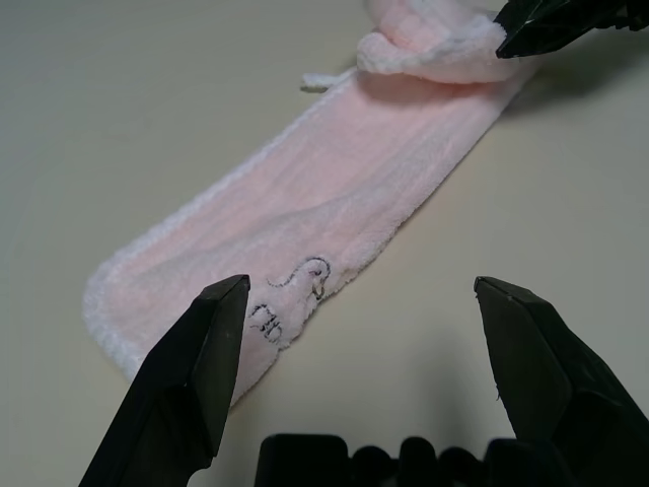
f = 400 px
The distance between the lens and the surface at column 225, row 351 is 0.100m.
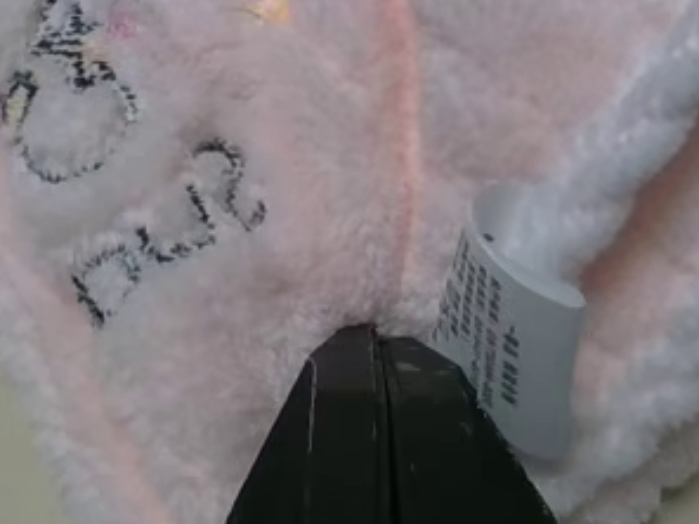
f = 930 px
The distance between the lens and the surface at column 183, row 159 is 0.123m.
